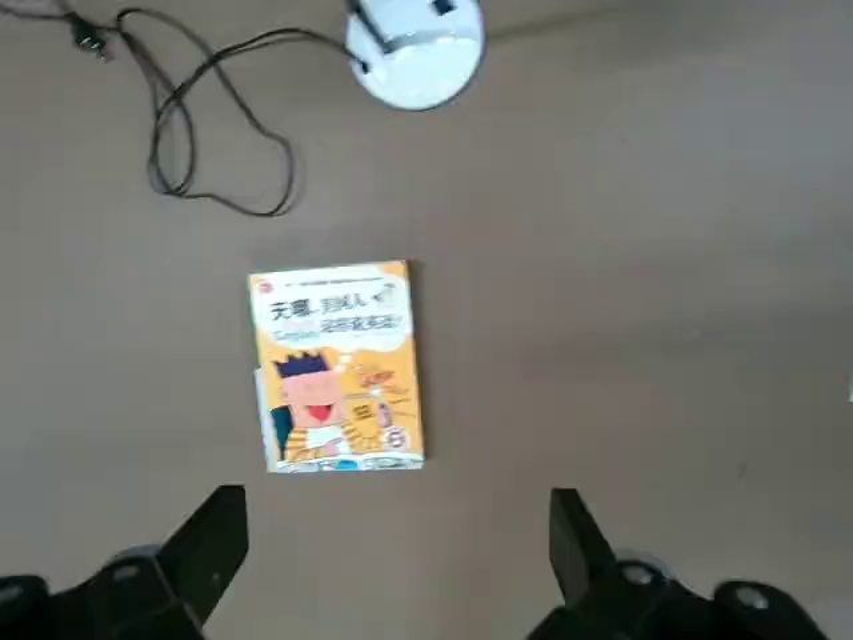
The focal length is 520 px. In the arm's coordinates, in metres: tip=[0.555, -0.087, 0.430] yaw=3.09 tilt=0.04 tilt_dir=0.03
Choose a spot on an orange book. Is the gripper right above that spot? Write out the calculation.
Orange book: pixel (336, 374)
Going straight down, the gripper lands at: (445, 321)
Offset right in the image ≈ -0.123 m
Offset up in the image ≈ -0.057 m
Image right, in the arm's axes = (cos(yaw), sin(yaw)) = (cos(3.09), sin(3.09)) = (-0.999, 0.052)
Image up, in the arm's axes = (-sin(yaw), cos(yaw)) = (-0.052, -0.999)
Move = offset right * image right + offset up * image up = -0.123 * (-0.999, 0.052) + (-0.057) * (-0.052, -0.999) = (0.126, 0.051) m
Goal = tip + move = (0.555, -0.087) + (0.126, 0.051) = (0.681, -0.036) m
Length of the move = sqrt(0.126^2 + 0.051^2) = 0.136 m
Lined up (within 0.02 m)? 0.136 >= 0.02, so no
